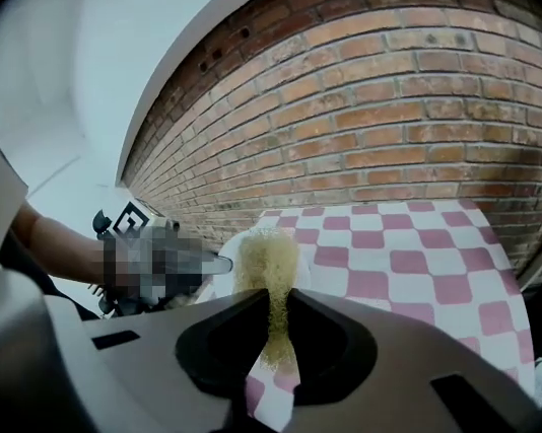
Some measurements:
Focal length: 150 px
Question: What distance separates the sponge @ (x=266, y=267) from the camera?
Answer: 4.1 inches, roughly.

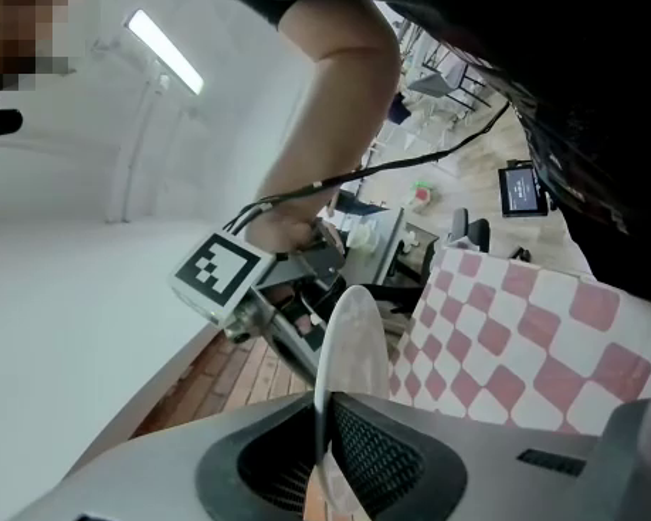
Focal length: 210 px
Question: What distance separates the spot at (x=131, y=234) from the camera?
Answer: 46.9 inches, roughly.

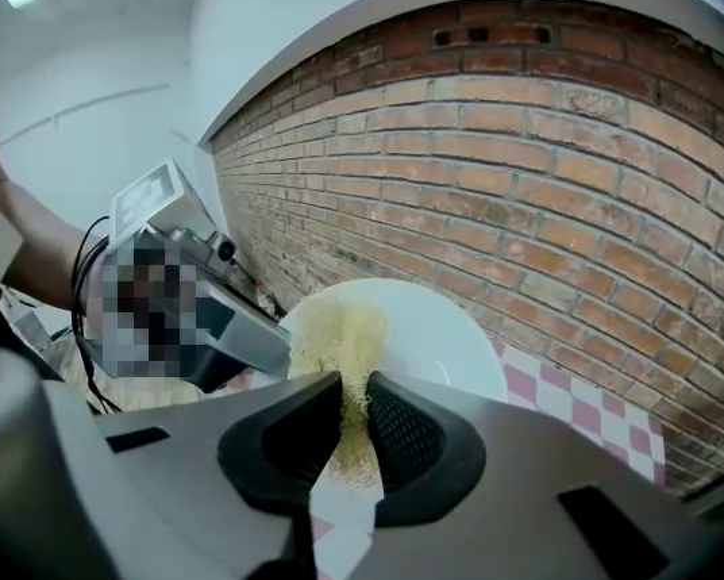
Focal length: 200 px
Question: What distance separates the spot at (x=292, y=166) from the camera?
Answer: 28.2 inches, roughly.

